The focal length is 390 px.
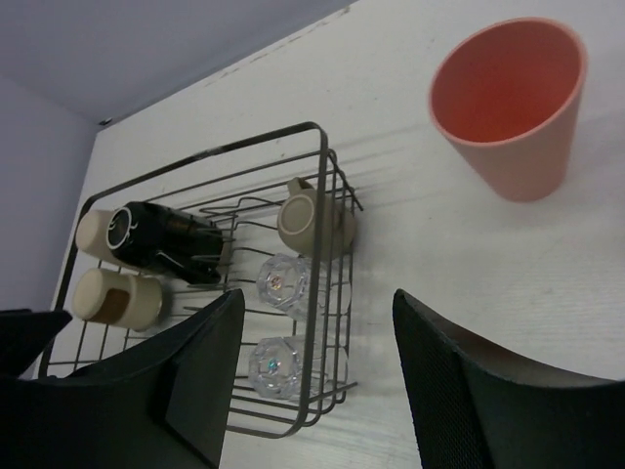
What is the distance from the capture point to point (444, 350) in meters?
0.084

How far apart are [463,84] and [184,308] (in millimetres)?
424

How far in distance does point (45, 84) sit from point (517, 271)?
906 millimetres

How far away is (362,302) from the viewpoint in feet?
1.217

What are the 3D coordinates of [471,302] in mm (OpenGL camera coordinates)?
(124, -51, -315)

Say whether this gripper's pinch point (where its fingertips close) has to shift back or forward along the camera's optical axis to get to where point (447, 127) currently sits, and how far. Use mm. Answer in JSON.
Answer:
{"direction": "forward", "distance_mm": 103}

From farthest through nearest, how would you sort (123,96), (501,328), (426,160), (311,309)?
(123,96), (426,160), (501,328), (311,309)

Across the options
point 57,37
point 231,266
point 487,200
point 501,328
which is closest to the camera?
point 501,328

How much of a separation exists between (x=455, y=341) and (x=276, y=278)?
0.777 ft

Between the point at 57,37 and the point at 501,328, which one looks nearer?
the point at 501,328

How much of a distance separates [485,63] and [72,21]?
2.128ft

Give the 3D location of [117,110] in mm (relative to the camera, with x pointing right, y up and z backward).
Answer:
(-440, 282, -826)

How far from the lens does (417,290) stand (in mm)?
344

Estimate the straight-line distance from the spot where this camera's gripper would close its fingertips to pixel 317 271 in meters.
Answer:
0.127

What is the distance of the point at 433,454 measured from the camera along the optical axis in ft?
0.307

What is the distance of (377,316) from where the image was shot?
0.359 m

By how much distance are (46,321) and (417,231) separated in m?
0.366

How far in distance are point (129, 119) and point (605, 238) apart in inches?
32.09

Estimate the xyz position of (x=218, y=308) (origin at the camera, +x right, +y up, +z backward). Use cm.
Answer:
(-3.0, -2.0, -11.4)

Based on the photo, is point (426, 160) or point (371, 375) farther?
point (426, 160)

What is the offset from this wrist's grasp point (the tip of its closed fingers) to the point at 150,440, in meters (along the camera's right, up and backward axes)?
(-0.028, -0.017, 0.083)

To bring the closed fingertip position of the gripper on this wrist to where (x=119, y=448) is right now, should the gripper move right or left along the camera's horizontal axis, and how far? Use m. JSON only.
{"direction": "left", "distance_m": 0.031}

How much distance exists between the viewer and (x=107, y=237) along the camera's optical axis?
1.352ft

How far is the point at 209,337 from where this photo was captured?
0.098 metres

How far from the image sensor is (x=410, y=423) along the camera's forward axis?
1.037 feet

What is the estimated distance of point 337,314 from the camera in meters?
0.344

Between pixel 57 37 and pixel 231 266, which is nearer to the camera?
pixel 231 266
